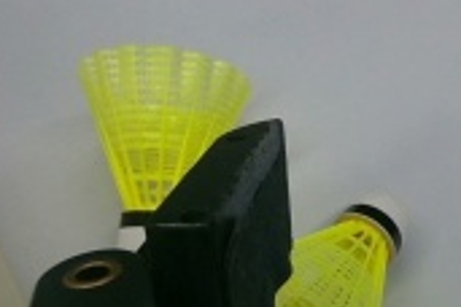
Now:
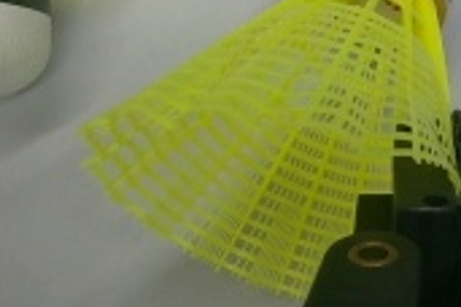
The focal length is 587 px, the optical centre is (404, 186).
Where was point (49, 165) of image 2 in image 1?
out of view
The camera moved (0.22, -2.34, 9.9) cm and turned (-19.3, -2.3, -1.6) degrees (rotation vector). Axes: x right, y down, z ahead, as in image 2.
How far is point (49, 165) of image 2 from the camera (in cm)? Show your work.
Match in image 1: out of view, so can't triangulate
Depth ≈ 12.7 cm
